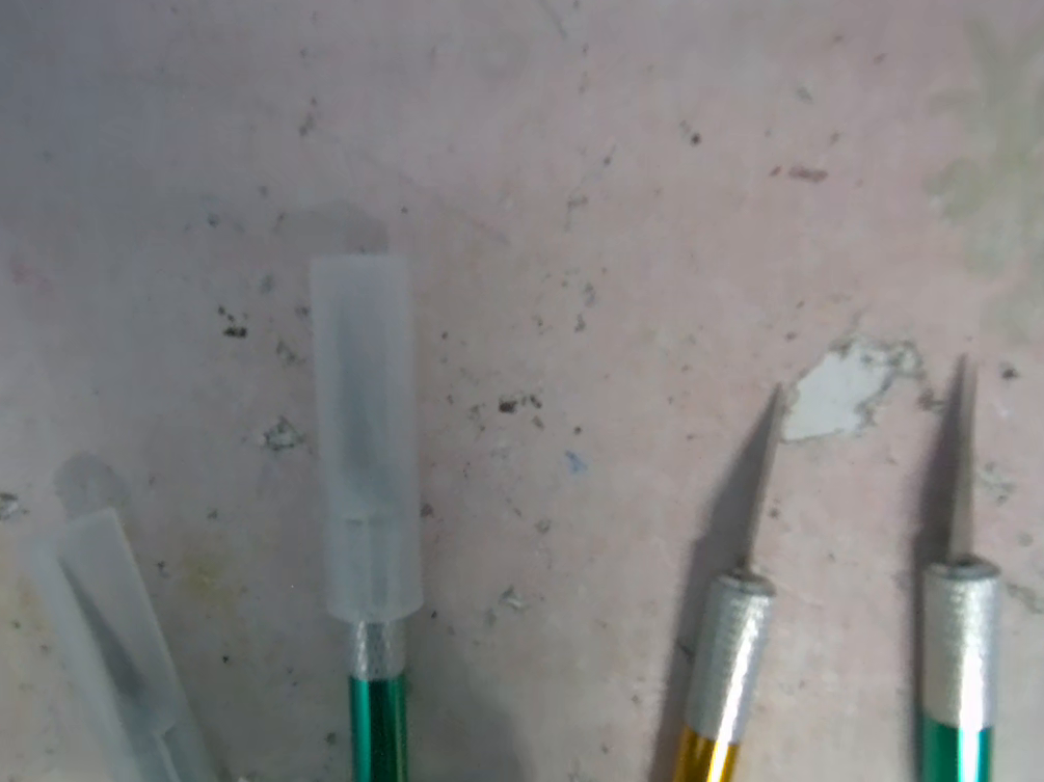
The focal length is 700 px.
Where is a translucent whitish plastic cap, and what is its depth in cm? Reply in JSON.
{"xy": [86, 584], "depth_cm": 8.9}
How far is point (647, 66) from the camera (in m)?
0.079
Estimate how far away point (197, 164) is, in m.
0.083
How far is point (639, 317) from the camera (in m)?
0.086
